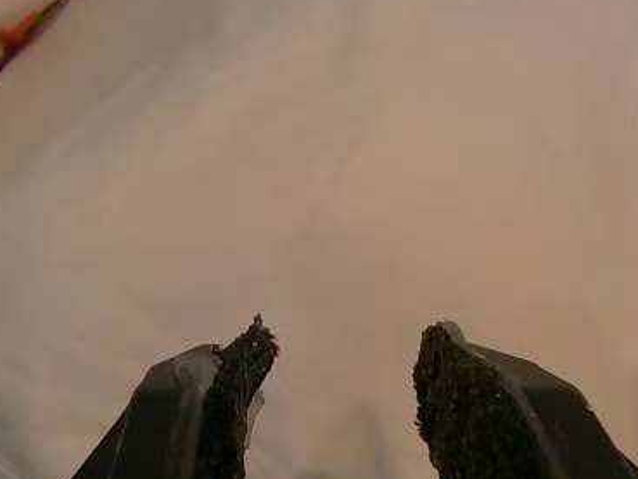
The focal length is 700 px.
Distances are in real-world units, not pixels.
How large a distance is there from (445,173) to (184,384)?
18.9 cm

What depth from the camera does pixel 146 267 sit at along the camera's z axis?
0.876ft

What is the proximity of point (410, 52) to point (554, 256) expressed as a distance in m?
0.11

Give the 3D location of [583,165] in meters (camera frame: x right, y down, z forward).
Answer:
(0.089, -0.025, 0.251)

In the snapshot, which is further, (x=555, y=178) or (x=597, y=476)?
(x=555, y=178)

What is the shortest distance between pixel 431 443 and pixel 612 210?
16.1cm

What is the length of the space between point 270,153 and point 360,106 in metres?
0.04

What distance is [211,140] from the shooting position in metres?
0.29

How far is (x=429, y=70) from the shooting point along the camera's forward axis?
0.946 ft

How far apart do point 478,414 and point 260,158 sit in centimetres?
20.7

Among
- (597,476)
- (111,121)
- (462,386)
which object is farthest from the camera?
(111,121)

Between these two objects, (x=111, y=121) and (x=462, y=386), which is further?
(x=111, y=121)

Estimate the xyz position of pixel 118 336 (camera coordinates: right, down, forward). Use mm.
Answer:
(-75, 36, 258)

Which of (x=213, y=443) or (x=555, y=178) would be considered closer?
(x=213, y=443)

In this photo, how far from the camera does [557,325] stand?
0.22 meters

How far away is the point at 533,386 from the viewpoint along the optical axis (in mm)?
80

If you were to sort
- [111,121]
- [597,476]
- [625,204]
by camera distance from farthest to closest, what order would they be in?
[111,121] → [625,204] → [597,476]

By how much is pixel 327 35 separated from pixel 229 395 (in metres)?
0.26

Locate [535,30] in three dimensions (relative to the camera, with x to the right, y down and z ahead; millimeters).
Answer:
(83, -81, 289)

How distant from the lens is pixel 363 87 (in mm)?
291

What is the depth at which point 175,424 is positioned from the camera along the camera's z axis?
72mm

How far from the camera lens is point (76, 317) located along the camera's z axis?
0.27 metres

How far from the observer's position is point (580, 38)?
28.3cm
